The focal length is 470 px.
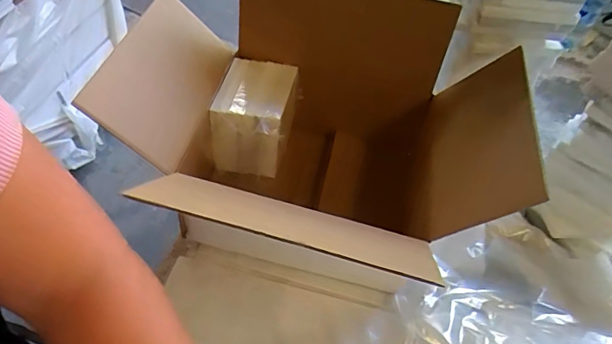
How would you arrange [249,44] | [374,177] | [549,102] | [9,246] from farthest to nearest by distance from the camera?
[549,102], [374,177], [249,44], [9,246]

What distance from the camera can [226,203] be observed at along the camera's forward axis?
45.1 centimetres

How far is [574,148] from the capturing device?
0.476 meters

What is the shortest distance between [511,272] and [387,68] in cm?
28.4

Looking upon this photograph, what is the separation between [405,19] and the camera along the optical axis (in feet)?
1.718

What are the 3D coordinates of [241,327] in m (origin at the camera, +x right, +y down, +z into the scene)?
(-0.067, 0.160, 0.477)

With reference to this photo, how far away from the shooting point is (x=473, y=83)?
51.5cm

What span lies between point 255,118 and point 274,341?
23.6 centimetres

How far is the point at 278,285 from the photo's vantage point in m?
0.510

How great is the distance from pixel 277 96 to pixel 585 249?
0.382 metres

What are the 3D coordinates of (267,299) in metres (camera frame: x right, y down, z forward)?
(-0.042, 0.137, 0.500)

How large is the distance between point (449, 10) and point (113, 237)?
39.4 cm

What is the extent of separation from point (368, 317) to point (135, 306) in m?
0.272

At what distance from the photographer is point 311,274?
1.705 feet

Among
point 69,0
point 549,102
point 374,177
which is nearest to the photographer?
point 374,177

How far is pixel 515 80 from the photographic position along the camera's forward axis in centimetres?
47.6

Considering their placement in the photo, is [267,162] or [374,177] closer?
[267,162]

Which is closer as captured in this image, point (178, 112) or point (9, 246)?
point (9, 246)

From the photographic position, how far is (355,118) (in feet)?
2.252

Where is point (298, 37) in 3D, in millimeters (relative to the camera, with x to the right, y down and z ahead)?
(-11, -175, 612)

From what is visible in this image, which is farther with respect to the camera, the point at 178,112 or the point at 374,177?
the point at 374,177

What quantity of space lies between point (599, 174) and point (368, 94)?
29.3cm

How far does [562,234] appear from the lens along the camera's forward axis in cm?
53.3
